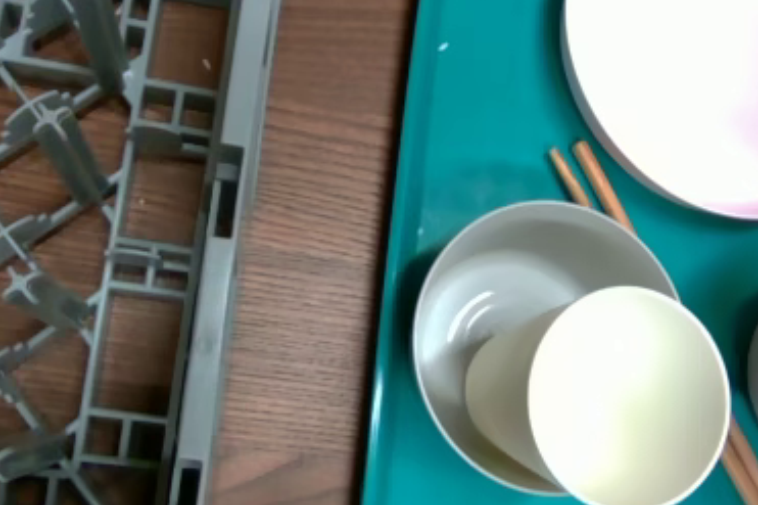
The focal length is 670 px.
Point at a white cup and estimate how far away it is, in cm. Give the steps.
Location: (628, 399)
Edge pixels: (507, 454), (720, 359)
Size in pixels = sqrt((720 - 507)**2 + (454 - 359)**2) = 233 px
Actual size ~ 8.0 cm
Distance from the camera = focal length * actual size / size in pixels = 670 * 8.0 / 233 = 23.0 cm
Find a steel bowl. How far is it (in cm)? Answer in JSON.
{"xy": [462, 334], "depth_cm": 30.8}
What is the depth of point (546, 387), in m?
0.223
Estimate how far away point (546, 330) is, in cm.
22.5
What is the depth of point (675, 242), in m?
0.336
